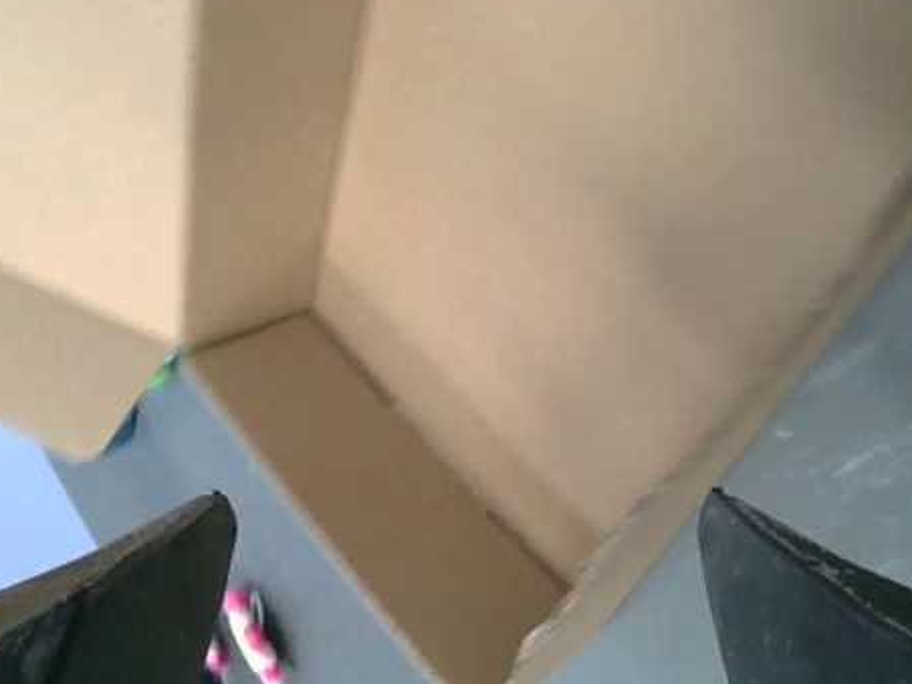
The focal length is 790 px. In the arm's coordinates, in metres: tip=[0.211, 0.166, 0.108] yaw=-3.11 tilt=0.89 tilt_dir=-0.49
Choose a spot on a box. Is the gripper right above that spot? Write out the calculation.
Box: at (497, 206)
Spot straight below the gripper: (731, 371)
Offset right in the picture ≈ -0.086 m
Offset up in the picture ≈ 0.028 m
Picture right, in the arm's axes = (cos(yaw), sin(yaw)) = (cos(-3.11), sin(-3.11)) = (-1.000, -0.032)
Picture up, in the arm's axes = (-sin(yaw), cos(yaw)) = (0.032, -1.000)
Move = offset right · picture right + offset up · picture up = -0.086 · (-1.000, -0.032) + 0.028 · (0.032, -1.000) = (0.087, -0.025) m
Goal = tip + move = (0.211, 0.166) + (0.087, -0.025) = (0.298, 0.141) m
Distance to move = √(0.087² + (-0.025)²) = 0.091 m
Lined up (within 0.02 m)? 0.091 ≥ 0.02, so no
